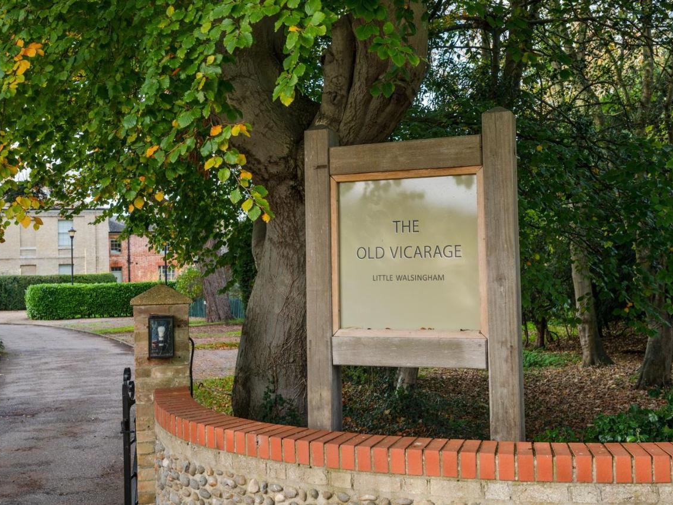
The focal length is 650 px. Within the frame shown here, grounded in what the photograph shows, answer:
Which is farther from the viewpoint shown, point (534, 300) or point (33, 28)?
point (534, 300)

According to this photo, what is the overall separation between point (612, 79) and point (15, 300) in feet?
140

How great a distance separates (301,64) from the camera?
4.09m

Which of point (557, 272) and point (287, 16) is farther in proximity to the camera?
point (557, 272)

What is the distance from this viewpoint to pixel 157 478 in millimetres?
5519

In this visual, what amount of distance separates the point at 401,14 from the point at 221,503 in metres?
4.20

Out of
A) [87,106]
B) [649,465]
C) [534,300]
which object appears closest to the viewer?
[649,465]

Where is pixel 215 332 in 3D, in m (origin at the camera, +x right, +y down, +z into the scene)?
(-4.93, 3.27, 26.47)

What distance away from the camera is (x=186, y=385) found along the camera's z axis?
6.20m

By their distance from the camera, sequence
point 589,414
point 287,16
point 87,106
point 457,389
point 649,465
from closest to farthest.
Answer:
point 649,465 < point 287,16 < point 87,106 < point 589,414 < point 457,389

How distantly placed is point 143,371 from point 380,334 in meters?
2.63

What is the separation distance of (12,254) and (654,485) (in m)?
50.9

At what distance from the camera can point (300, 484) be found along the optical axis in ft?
13.3

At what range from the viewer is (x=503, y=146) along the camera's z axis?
4.33 m

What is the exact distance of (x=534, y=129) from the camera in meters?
8.37

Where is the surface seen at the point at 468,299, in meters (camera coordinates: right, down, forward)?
(0.90, 0.32, 4.45)

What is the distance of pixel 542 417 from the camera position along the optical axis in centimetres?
934

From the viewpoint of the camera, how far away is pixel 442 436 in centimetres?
718

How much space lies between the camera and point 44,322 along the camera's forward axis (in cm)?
3466

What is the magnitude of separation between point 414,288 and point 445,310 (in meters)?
0.26

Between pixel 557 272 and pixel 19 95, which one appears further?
pixel 557 272

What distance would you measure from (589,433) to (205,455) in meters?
3.11

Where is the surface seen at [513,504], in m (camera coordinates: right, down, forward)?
(0.99, 1.40, 3.62)
